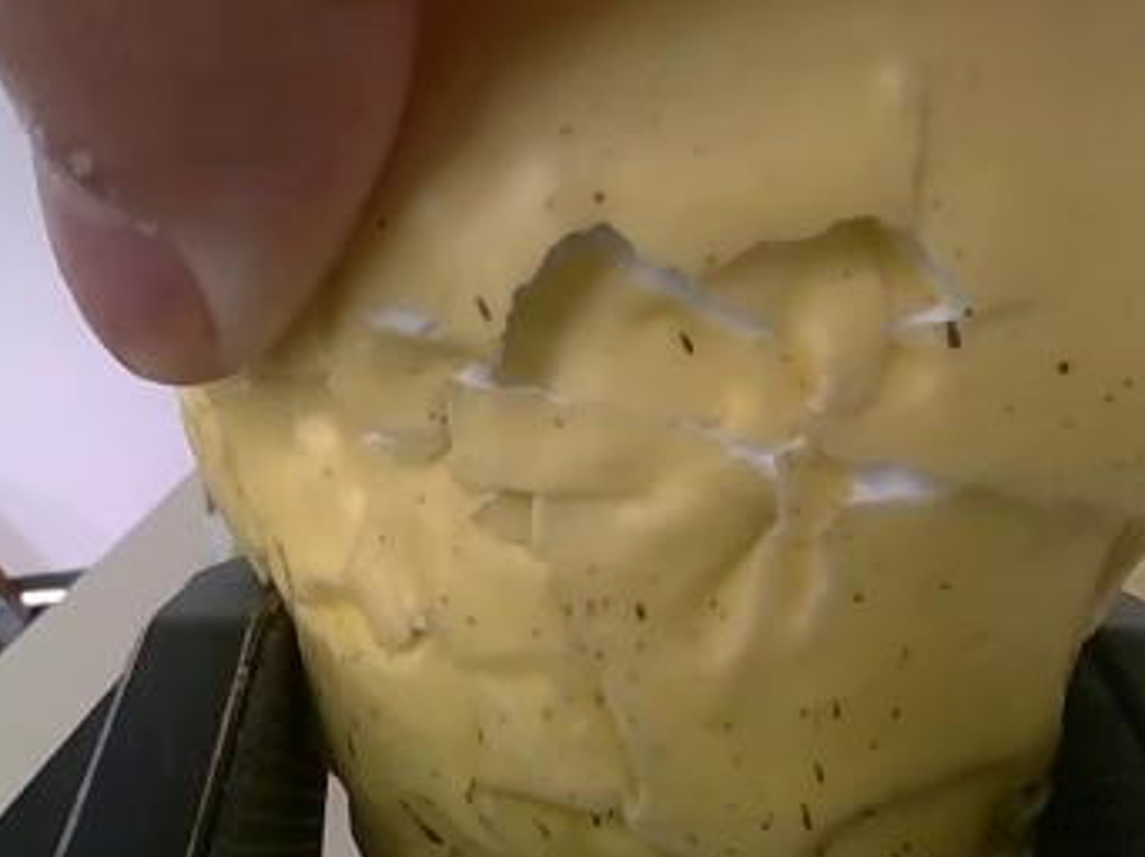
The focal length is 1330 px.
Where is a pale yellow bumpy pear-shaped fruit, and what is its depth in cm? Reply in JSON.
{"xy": [754, 543], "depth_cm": 6.0}
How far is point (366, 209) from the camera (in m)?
0.065
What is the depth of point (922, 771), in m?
0.067
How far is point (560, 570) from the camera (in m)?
0.063
